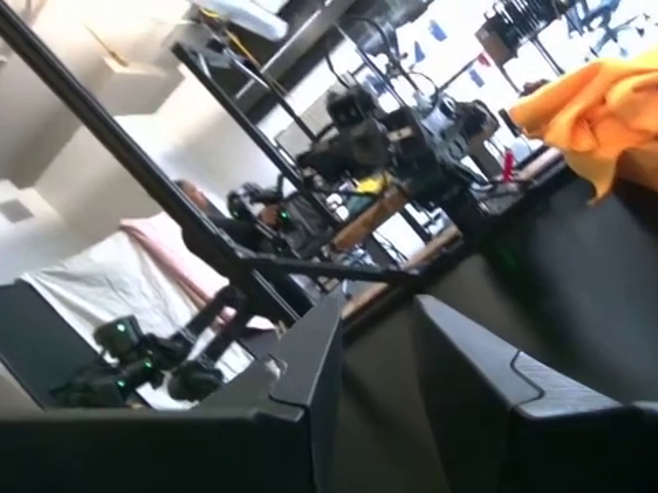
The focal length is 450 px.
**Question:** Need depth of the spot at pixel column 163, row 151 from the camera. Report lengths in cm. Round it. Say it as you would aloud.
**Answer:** four hundred forty-eight centimetres

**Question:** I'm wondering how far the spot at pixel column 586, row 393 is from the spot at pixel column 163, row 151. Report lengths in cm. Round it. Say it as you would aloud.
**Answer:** four hundred eighty-two centimetres

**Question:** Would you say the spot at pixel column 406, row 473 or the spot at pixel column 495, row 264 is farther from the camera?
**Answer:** the spot at pixel column 495, row 264

